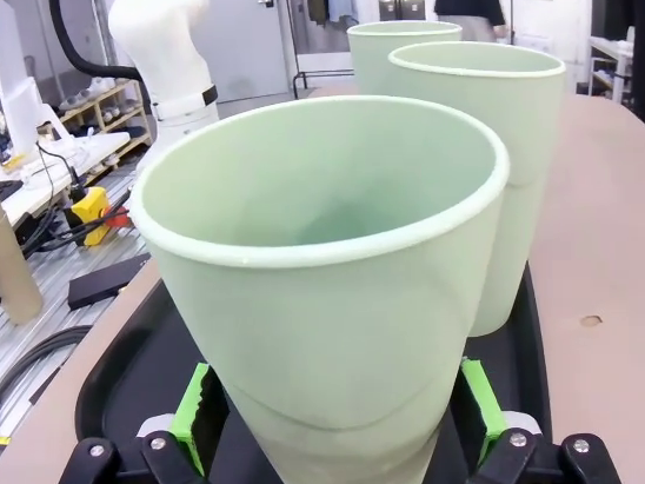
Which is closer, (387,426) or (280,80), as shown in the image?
(387,426)

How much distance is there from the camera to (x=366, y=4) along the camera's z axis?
341.0 centimetres

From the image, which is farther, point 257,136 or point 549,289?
point 549,289

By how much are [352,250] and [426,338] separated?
3.0 cm

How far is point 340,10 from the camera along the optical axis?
3.40 m

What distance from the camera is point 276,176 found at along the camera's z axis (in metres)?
0.14

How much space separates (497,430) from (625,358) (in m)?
0.19

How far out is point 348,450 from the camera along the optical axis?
101mm

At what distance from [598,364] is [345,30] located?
3987 mm

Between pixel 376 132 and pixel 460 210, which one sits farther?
pixel 376 132

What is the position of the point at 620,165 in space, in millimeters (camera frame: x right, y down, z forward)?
(353, -94, 415)

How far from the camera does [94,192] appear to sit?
0.67 metres

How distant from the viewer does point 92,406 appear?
0.22 m

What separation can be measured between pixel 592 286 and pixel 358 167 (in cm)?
23.1

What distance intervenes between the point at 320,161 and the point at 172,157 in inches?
1.95

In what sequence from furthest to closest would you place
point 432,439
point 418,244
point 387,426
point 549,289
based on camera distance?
point 549,289
point 432,439
point 387,426
point 418,244

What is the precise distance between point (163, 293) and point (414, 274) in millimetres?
269

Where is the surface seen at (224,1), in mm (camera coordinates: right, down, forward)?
(-953, -2316, 3601)

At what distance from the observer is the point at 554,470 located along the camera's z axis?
8.0 centimetres

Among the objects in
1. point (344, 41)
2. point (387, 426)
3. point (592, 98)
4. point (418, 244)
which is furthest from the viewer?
point (344, 41)

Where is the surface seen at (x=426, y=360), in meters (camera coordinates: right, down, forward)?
(0.022, 0.025, 0.086)

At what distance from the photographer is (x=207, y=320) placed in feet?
0.26

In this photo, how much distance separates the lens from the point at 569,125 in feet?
1.72
